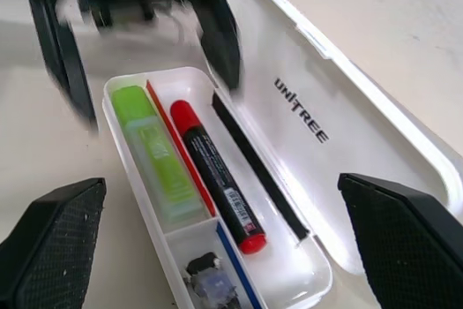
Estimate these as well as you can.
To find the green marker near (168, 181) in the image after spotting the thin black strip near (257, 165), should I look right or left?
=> left
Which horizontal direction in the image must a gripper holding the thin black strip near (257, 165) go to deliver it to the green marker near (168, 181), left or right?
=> left
